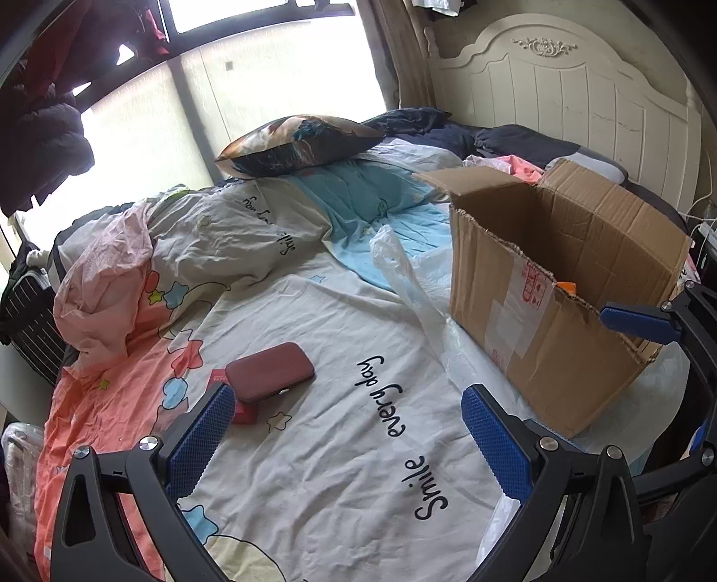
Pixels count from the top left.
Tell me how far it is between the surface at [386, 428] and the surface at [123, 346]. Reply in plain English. Going straight from the surface at [386, 428] to the surface at [123, 346] covers 53.9cm.
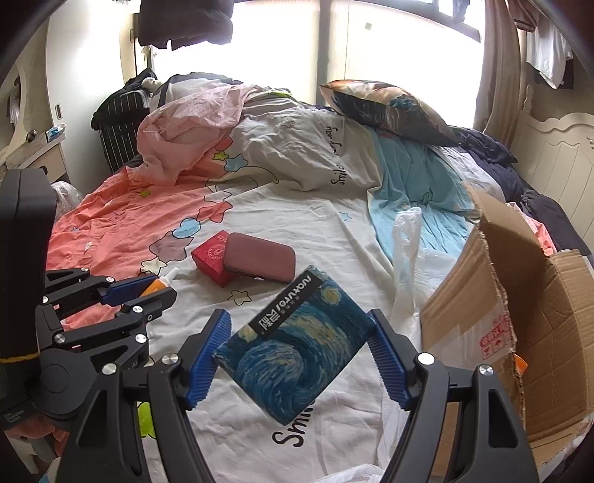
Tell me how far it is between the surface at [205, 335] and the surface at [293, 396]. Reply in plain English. Going straight from the surface at [205, 335] to the surface at [293, 396] covers 4.6cm.
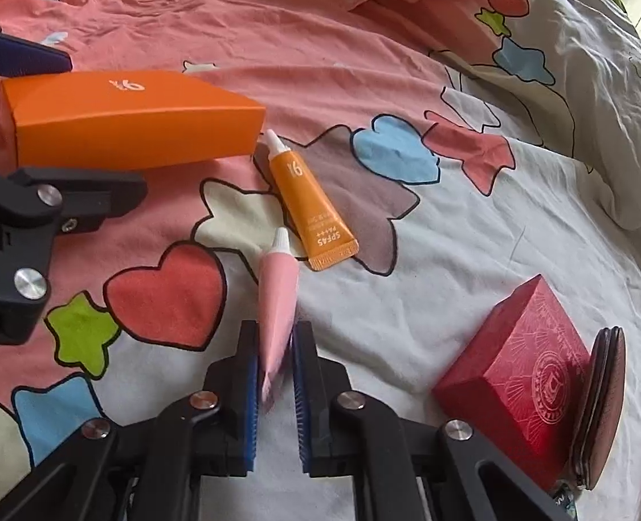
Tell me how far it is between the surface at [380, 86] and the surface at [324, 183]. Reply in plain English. Going straight from the surface at [380, 86] to the surface at [324, 183] covers 10.7cm.
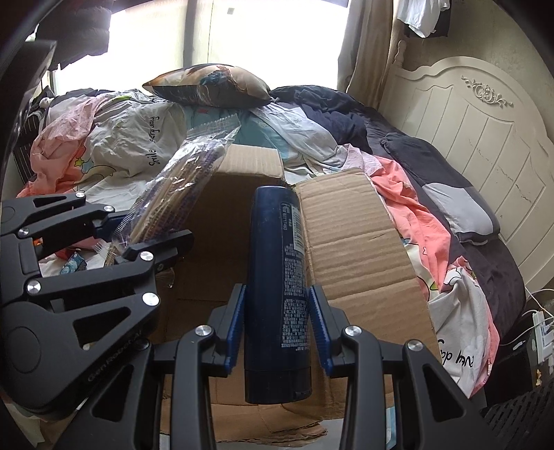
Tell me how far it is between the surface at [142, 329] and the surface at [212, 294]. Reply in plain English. Going straight from the surface at [142, 329] to the surface at [212, 294] covers 23.3cm.
